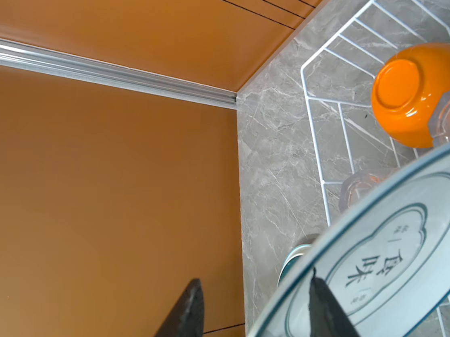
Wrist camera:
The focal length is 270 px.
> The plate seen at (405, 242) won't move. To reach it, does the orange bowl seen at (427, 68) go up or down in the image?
down
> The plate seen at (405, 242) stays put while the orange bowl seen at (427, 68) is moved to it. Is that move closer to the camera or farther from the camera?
closer
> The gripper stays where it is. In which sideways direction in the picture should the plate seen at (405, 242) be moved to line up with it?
left
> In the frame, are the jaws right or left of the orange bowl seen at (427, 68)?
left
